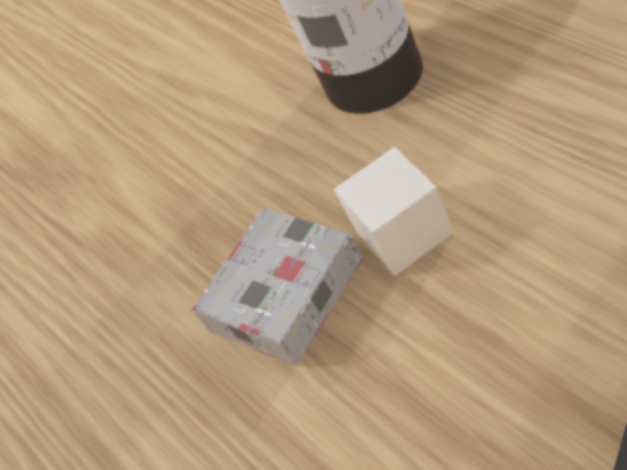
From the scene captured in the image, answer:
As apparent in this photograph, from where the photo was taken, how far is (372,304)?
563 mm

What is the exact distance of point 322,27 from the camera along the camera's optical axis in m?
0.603

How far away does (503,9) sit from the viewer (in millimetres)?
678

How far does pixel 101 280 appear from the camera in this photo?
65.6 centimetres

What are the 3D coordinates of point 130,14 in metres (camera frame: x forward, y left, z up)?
(0.845, 0.163, 0.198)

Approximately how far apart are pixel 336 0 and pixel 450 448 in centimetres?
28.3

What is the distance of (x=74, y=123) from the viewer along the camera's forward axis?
30.51 inches

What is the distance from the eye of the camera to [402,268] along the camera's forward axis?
568mm

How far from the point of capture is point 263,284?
56.6cm

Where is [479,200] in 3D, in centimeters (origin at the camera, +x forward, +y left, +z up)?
(58.1, -10.5, 2.2)

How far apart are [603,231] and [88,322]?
34.0 cm

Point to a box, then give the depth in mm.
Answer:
(278,284), 561 mm

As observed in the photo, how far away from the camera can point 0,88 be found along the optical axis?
2.763 ft

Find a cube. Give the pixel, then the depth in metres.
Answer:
[395, 210], 0.539 metres
